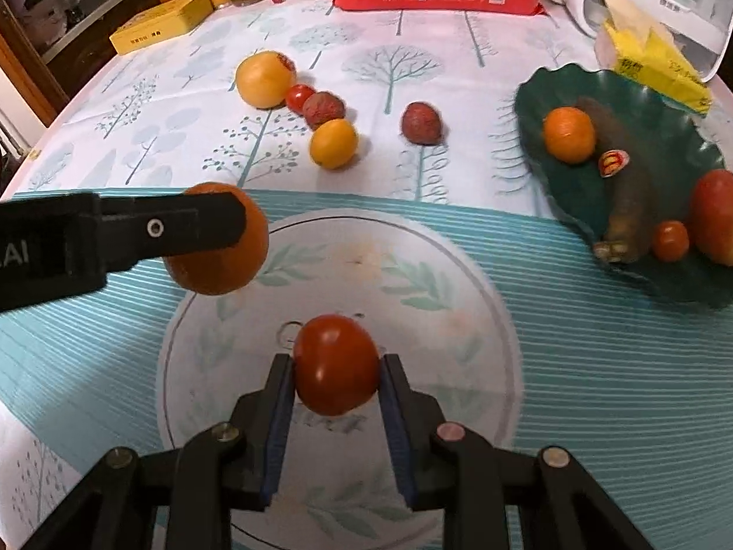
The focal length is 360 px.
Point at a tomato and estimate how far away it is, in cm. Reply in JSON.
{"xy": [335, 355], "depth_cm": 11.3}
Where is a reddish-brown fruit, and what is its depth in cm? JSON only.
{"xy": [420, 123], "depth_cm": 22.2}
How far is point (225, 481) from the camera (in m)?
0.07
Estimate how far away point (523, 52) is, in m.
0.29
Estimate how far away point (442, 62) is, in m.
0.29
